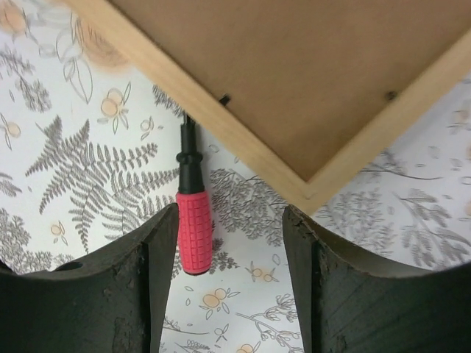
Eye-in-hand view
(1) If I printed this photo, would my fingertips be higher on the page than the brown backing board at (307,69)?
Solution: No.
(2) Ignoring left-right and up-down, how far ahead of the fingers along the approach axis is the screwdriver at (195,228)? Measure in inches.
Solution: 0.3 inches.
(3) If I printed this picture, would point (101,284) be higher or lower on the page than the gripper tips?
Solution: Lower.
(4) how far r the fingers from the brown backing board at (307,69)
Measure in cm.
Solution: 8.9 centimetres.
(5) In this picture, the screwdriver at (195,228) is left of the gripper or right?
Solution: Left.
